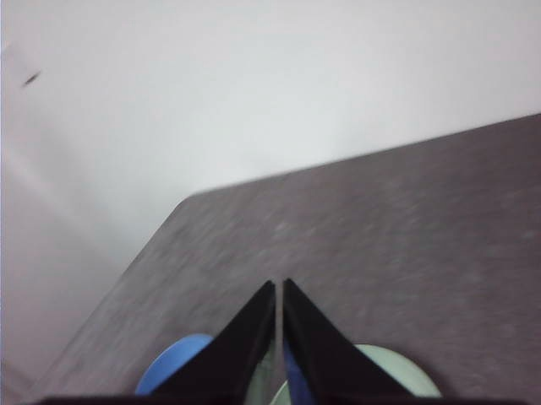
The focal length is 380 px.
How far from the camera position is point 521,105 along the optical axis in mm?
636

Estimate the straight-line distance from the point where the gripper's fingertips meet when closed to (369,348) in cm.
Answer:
35.5

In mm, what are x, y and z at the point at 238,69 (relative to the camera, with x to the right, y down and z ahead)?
(-78, -268, 774)

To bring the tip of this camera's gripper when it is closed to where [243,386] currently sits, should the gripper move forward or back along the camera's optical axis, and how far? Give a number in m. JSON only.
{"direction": "back", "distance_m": 0.053}

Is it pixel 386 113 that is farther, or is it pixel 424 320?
pixel 386 113

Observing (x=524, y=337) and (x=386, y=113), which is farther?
(x=386, y=113)

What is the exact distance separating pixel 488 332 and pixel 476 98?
0.417m

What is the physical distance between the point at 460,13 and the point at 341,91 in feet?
0.752

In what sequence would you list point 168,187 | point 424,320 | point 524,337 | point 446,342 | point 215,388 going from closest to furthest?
point 215,388
point 524,337
point 446,342
point 424,320
point 168,187

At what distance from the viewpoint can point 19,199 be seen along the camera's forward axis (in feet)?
3.807

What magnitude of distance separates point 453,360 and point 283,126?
0.571 meters

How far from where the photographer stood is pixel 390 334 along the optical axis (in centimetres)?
45.8

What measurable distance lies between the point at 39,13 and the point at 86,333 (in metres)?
0.713

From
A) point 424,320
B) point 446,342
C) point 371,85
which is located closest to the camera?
point 446,342

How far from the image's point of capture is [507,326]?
399 millimetres

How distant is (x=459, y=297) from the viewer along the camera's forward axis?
17.74 inches

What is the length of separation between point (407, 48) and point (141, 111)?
2.067 feet

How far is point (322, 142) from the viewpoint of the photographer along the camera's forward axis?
0.828m

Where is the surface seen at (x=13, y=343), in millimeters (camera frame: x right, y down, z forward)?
(-753, 409, 1089)

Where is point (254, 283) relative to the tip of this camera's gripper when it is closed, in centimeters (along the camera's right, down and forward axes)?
(-4.0, 11.1, 53.1)

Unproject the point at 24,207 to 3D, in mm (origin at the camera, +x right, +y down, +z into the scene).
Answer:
(-773, 20, 1169)

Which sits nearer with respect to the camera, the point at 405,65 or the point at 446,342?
the point at 446,342

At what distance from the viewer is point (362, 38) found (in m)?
0.650

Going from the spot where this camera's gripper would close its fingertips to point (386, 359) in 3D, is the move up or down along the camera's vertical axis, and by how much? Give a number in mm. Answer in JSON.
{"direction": "down", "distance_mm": 141}

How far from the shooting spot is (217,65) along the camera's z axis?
2.576 ft

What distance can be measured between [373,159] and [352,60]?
20.1cm

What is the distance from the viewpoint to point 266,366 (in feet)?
0.325
